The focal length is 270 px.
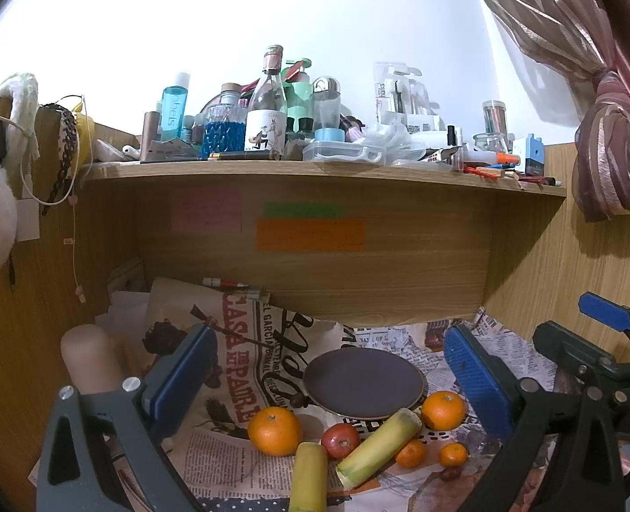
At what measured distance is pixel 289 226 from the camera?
50.8 cm

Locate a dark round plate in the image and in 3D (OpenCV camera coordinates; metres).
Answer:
(364, 381), at (0.080, 0.212, 0.419)

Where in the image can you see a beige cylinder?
(89, 357)

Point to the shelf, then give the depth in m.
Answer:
(322,171), 0.280 m

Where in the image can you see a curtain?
(614, 166)

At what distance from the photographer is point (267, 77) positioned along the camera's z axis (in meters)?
0.296

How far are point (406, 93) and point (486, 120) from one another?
19.2 cm

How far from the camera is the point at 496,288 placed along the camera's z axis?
20.49 inches

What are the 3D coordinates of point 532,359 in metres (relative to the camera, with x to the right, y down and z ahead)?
(0.413, 0.205, 0.369)

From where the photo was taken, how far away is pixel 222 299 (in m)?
0.401

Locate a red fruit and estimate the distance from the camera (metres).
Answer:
[340, 440], 0.262 metres

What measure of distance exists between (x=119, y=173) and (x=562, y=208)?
0.672 metres

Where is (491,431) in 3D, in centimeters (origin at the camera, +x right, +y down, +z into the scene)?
(5.6, 5.8, 6.0)

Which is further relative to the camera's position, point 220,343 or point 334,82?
point 220,343

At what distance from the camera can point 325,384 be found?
407 mm

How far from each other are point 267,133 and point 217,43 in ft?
1.182

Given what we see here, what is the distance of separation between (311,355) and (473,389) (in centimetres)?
42.9

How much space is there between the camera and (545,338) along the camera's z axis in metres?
0.101

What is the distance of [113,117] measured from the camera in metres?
0.422

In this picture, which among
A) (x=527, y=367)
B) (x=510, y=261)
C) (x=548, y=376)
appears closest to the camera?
(x=548, y=376)

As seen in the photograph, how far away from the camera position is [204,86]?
439 mm

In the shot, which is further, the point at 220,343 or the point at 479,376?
the point at 220,343
